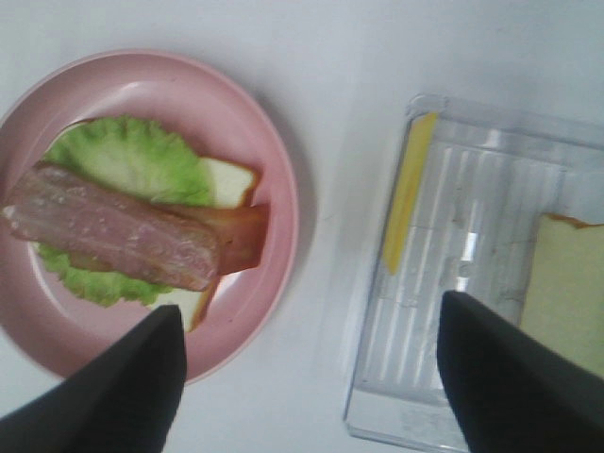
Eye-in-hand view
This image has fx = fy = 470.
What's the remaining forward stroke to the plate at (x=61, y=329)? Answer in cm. The along-axis distance from the fingertips to the plate at (x=61, y=329) works out to 16.4 centimetres.
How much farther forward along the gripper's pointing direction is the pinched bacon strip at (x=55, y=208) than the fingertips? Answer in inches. For the fingertips to be even with the pinched bacon strip at (x=55, y=208), the arm must advance 6.7 inches.
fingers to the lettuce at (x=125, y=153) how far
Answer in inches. Straight-line range from the fingertips to the lettuce at (x=125, y=153): 8.5 inches.
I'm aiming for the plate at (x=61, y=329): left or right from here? To grasp the plate at (x=61, y=329), the jaws have to slide left.
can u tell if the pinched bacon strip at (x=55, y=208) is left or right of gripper With respect to the fingers, the pinched bacon strip at (x=55, y=208) is located on the left.
